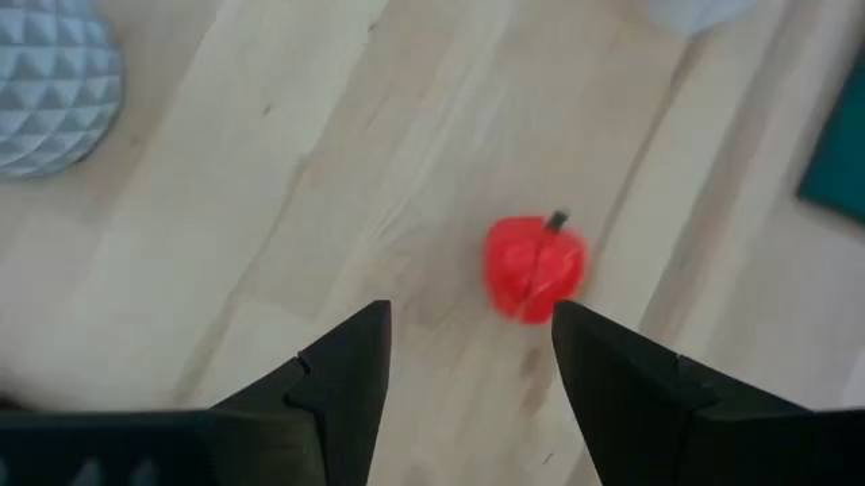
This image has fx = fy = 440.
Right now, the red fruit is 5 in from the gripper tips.
